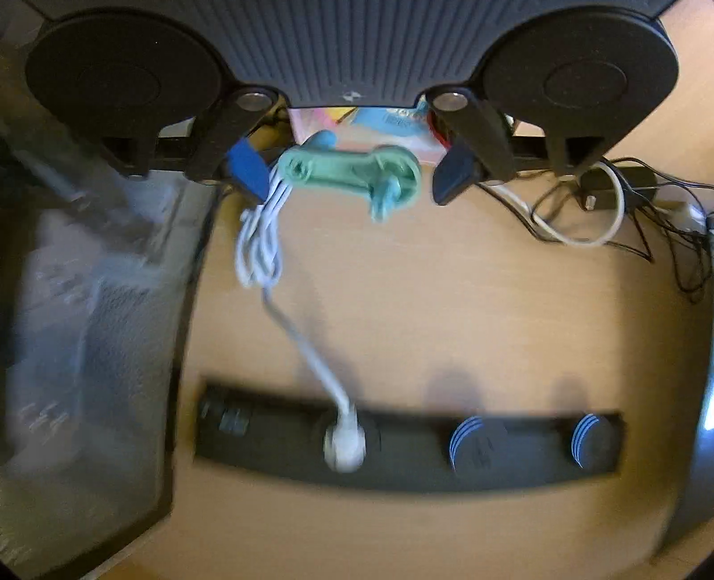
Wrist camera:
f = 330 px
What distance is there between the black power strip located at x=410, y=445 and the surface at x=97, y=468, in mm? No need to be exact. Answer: 251
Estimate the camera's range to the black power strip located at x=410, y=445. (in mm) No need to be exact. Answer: 274
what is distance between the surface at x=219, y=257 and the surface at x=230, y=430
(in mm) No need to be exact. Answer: 172
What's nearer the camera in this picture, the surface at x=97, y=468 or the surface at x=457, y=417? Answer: surface at x=97, y=468
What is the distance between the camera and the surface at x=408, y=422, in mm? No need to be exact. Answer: 292
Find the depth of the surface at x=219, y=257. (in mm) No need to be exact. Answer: 326
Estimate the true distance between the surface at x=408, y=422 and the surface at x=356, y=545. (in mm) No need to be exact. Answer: 144
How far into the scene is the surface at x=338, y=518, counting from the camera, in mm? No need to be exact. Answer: 262
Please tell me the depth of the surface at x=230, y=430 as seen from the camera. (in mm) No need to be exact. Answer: 274
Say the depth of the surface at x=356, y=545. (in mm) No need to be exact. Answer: 254
